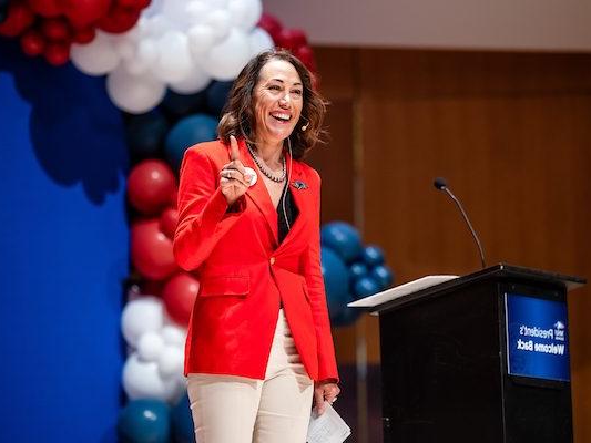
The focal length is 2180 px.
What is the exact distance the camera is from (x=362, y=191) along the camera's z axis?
1469 cm

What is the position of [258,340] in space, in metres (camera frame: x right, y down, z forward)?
(-0.08, 0.27, 5.00)

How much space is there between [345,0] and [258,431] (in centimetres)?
885

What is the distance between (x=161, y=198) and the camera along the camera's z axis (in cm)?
1005

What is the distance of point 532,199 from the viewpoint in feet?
48.4

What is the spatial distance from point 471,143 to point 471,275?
8879 mm

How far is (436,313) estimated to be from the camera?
6322mm

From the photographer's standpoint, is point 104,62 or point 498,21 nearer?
point 104,62

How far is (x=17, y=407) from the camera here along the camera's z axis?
30.0ft

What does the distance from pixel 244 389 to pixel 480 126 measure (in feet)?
32.8

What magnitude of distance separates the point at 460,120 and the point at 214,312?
9.91 meters

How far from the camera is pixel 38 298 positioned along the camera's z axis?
369 inches

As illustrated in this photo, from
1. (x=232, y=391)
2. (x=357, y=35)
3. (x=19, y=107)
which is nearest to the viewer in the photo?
(x=232, y=391)

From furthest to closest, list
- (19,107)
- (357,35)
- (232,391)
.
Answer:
1. (357,35)
2. (19,107)
3. (232,391)

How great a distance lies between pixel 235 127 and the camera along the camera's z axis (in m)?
5.44

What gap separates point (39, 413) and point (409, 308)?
3241 millimetres

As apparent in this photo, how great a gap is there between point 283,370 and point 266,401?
3.3 inches

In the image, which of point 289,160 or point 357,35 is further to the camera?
point 357,35

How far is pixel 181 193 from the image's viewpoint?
5.18 meters

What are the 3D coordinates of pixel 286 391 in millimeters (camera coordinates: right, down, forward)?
(-21, 399, 5106)

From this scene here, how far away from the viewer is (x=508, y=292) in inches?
235

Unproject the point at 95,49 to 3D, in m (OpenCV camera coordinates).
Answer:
(-0.86, -0.75, 9.45)
